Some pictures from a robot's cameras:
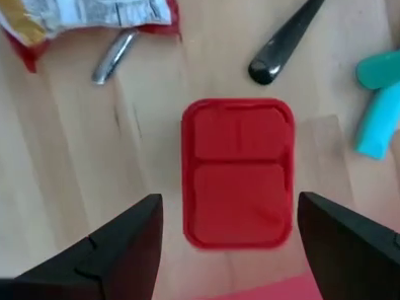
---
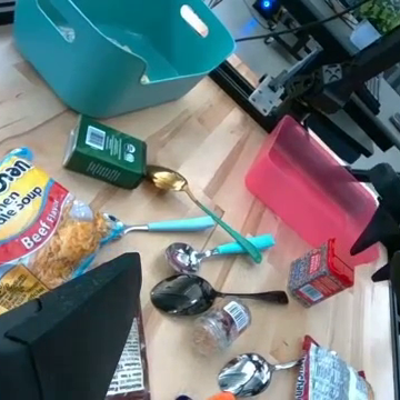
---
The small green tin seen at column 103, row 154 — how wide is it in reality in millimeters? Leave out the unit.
84

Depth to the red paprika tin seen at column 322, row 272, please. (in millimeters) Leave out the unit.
472

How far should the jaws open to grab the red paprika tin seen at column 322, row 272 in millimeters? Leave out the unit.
89

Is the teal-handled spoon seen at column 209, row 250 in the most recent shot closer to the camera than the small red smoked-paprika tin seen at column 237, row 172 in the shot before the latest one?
no

